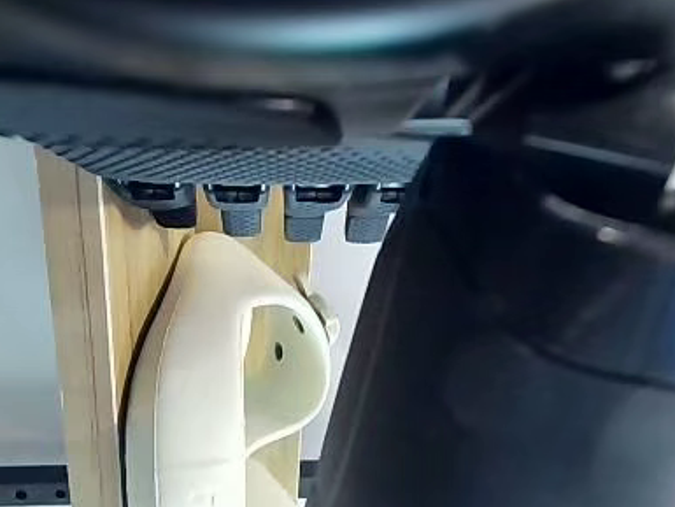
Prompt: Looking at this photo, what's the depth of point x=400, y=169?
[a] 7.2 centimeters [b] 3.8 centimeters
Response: [a]

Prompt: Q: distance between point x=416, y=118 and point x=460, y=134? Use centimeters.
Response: 0.5 centimeters

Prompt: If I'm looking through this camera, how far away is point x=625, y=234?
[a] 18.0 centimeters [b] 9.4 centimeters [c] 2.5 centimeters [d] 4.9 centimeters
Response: [d]

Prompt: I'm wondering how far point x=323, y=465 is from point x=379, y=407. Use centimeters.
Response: 1.9 centimeters

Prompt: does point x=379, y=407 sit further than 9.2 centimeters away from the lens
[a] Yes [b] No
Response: [b]

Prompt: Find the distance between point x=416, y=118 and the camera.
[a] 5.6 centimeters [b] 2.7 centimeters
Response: [a]

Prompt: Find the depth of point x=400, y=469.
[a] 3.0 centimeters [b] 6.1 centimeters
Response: [b]

